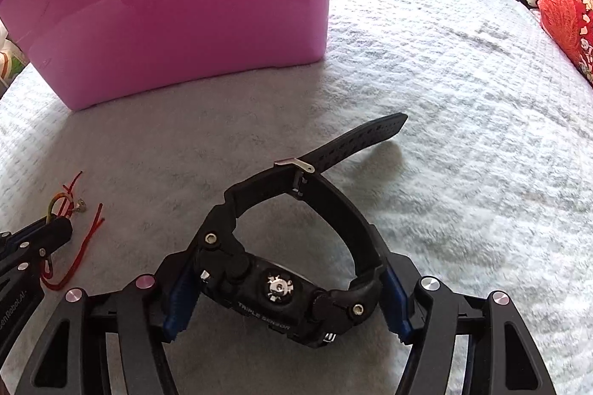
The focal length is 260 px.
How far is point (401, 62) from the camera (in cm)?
20.7
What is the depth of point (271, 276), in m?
0.072
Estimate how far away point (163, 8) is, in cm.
14.9
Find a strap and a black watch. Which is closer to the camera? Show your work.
Strap: at (379, 130), depth ≈ 14.6 cm
Black watch: at (246, 283), depth ≈ 7.1 cm
Comparison: 7.1 < 14.6
Closer: black watch
